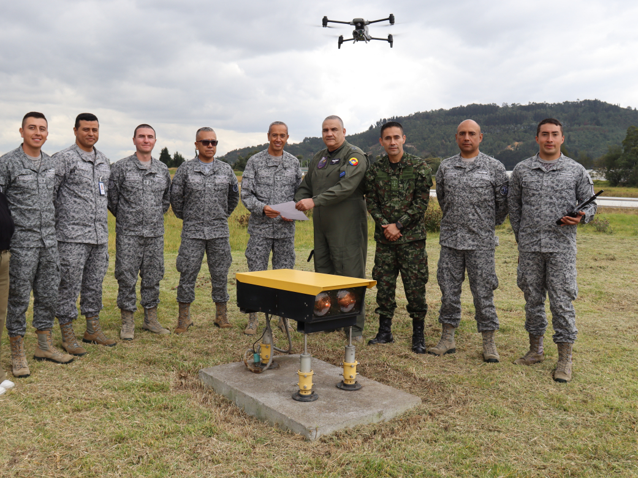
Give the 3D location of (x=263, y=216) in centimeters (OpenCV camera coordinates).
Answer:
(-58, -23, 518)

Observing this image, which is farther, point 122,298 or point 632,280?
point 632,280

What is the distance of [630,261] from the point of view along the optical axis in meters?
9.73

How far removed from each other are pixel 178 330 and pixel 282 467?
2894 mm

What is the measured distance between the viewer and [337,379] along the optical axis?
3754 millimetres

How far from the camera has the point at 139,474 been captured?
2.47 meters

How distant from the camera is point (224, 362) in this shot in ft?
14.1

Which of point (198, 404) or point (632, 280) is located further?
point (632, 280)

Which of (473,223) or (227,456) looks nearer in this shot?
(227,456)

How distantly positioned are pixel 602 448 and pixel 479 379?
3.75 feet

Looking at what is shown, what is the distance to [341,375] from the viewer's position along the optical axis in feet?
12.5

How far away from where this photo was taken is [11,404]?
10.6 ft

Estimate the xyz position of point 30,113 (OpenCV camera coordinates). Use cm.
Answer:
(-220, -96, 379)

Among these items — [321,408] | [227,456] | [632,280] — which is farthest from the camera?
[632,280]

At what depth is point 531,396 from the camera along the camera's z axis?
3.62 metres

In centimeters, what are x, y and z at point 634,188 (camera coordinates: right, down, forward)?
(2501, -399, 4115)

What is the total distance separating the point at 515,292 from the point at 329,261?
377 cm

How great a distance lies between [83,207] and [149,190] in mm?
721

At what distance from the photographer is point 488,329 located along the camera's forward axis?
447cm

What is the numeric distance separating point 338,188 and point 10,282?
2.77 m

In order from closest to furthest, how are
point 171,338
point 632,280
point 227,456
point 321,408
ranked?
point 227,456, point 321,408, point 171,338, point 632,280

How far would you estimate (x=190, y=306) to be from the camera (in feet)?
21.0

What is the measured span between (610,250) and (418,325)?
8.07 m
